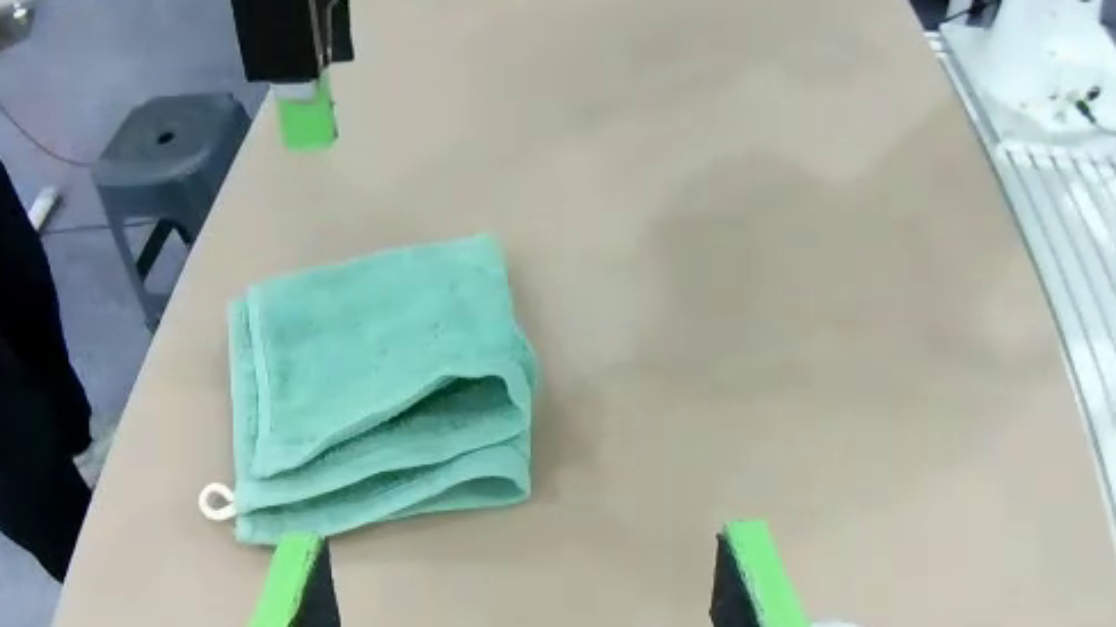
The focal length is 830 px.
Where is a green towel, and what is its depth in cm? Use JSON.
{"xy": [380, 367], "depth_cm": 47.6}
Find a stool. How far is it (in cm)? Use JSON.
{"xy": [163, 165], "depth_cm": 139.4}
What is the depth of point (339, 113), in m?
0.658
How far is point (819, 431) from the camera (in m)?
0.443
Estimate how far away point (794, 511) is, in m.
0.415
